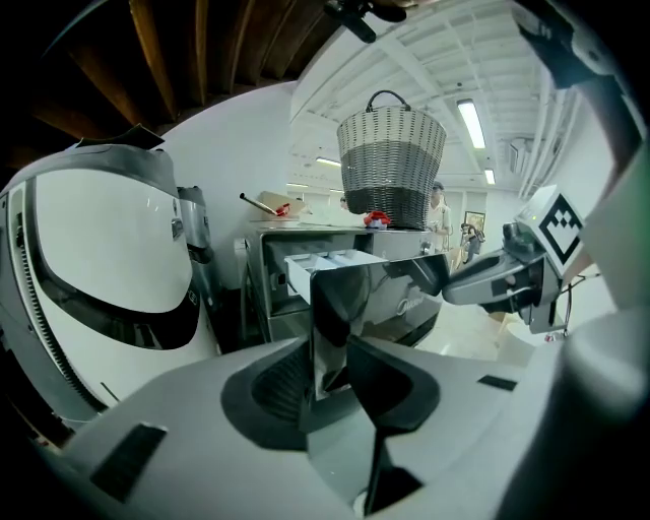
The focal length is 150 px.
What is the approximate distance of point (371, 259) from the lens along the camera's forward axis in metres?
0.28

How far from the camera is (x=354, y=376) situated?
8.9cm

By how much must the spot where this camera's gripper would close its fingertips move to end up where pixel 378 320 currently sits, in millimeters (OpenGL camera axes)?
(38, 1, -11)

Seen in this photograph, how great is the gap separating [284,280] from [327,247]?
9.6cm

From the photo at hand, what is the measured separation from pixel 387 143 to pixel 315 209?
330mm

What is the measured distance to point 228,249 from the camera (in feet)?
4.63

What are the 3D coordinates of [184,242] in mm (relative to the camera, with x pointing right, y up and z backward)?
(-536, 63, -460)

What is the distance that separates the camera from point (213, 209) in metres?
1.24

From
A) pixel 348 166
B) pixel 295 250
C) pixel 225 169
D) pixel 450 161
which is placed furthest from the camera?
pixel 450 161

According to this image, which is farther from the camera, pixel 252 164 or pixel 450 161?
pixel 450 161

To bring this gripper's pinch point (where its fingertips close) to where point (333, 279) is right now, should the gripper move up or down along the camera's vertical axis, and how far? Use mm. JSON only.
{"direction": "up", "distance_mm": 39}

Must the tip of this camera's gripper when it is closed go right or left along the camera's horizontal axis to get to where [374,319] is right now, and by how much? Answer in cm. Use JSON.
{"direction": "right", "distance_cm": 3.3}

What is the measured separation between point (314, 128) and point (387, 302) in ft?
10.88

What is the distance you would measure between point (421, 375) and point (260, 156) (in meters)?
1.86

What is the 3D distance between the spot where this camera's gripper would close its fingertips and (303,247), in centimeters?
16.1

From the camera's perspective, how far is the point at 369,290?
11.3 cm

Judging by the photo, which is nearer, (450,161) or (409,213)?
(409,213)

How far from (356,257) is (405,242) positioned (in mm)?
160

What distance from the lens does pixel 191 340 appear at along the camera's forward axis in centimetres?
30.4

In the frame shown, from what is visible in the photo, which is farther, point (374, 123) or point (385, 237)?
point (374, 123)

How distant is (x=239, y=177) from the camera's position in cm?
129.2

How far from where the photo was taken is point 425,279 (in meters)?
0.14

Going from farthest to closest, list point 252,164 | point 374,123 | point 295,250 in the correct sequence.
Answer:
point 252,164 → point 374,123 → point 295,250

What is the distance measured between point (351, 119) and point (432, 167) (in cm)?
33.9

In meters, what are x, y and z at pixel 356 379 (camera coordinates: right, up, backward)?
(0.022, -0.082, -0.086)

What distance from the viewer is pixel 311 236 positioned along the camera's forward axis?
0.25 m

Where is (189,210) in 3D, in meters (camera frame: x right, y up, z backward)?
(-0.835, 0.296, -0.736)
